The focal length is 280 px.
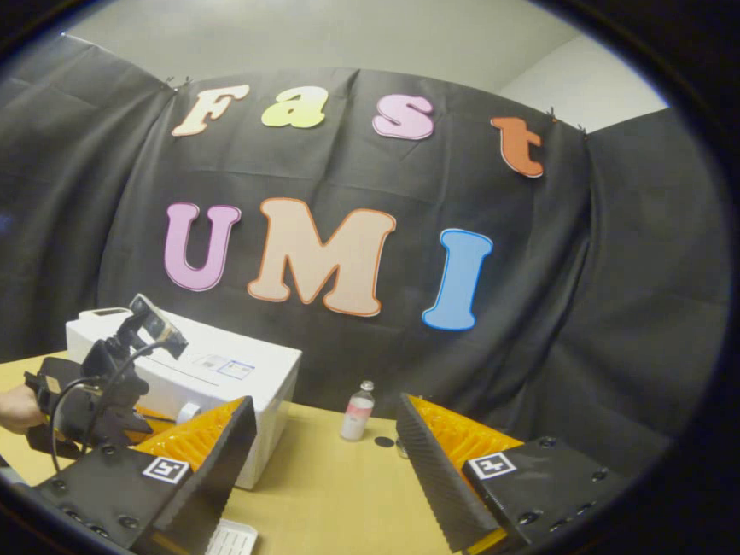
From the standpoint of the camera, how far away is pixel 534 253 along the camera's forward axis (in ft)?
2.270

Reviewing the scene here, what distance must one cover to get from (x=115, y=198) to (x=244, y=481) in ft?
3.547

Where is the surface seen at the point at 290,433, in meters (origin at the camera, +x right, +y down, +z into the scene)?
(-0.179, 0.438, 0.547)

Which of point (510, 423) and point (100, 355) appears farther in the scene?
point (510, 423)

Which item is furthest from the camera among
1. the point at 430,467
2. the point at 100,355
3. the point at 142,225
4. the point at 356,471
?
the point at 142,225

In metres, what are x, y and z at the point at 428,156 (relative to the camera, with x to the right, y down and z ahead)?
(0.177, -0.379, 0.681)

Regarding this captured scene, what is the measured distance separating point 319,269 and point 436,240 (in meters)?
0.317

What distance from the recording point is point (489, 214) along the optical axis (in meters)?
0.690

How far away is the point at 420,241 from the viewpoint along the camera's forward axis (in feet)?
2.272

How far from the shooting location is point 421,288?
0.700 metres

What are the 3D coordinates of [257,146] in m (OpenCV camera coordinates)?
(-0.315, -0.448, 0.669)

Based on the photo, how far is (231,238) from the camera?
0.678 m

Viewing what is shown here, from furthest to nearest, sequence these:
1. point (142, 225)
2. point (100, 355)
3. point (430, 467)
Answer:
1. point (142, 225)
2. point (100, 355)
3. point (430, 467)

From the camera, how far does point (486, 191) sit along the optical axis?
68.6 cm

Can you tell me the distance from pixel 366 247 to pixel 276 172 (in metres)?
0.347

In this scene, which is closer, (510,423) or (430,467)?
(430,467)

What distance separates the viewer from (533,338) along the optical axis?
704 mm

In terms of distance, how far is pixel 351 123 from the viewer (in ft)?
2.209

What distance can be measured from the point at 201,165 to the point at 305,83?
0.468m

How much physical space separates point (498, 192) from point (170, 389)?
2.945 feet

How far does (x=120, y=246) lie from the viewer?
0.658 metres

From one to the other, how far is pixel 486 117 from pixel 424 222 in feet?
1.603
